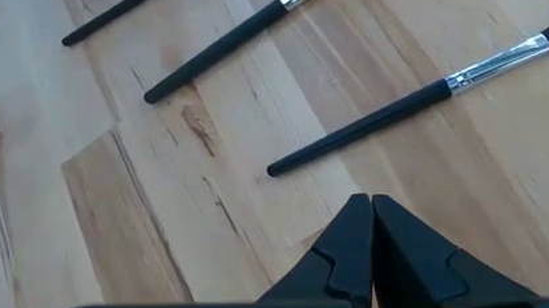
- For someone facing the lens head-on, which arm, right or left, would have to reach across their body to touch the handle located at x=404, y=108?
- Right.
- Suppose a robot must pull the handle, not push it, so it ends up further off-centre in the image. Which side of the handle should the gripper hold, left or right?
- Right.
